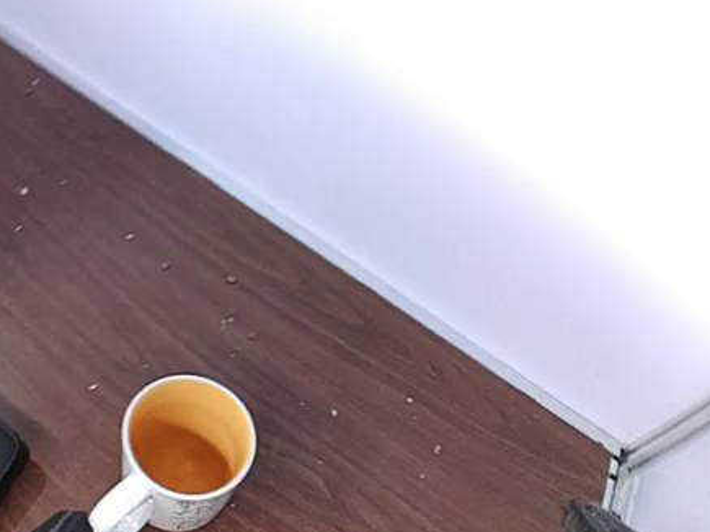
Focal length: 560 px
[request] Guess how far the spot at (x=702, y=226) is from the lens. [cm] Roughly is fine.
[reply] 46 cm.
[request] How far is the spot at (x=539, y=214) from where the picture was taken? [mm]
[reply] 530 mm.
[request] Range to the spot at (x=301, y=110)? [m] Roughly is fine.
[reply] 0.58 m.
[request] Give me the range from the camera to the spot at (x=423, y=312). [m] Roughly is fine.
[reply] 0.64 m.
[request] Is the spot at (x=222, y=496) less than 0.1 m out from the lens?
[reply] No.
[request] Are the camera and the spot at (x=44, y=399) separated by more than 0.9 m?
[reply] No.
